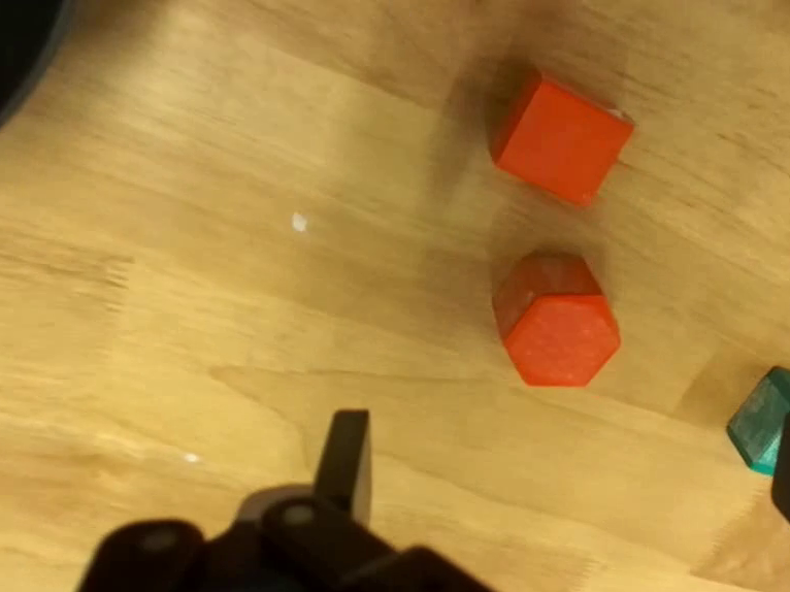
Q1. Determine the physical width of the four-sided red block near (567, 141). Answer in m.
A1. 0.034

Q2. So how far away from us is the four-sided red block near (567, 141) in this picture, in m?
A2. 0.217

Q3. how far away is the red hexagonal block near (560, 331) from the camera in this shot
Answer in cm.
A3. 23.7

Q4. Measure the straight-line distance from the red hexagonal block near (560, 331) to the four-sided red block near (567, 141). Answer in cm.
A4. 5.7

